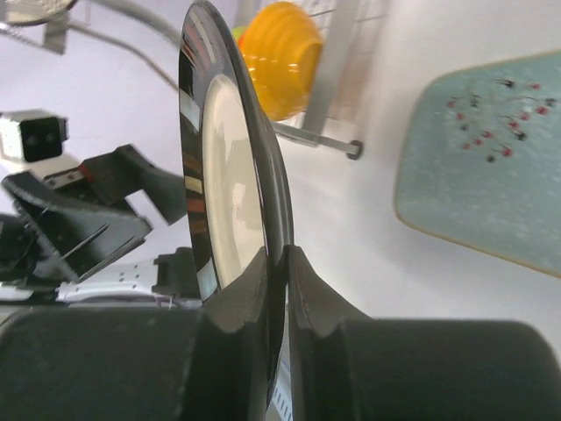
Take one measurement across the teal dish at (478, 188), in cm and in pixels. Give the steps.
Real span ≈ 14.0 cm
Opposite edges: (477, 67), (477, 249)
Apparent span = 249 − 67 = 182 px
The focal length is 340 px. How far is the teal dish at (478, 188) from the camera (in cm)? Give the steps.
Distance = focal length × real span ÷ apparent span = 340 × 14.0 ÷ 182 = 26.2 cm
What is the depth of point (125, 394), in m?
0.03
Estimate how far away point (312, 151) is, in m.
0.50
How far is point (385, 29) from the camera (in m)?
0.40
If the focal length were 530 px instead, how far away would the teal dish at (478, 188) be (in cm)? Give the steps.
Distance = focal length × real span ÷ apparent span = 530 × 14.0 ÷ 182 = 40.8 cm
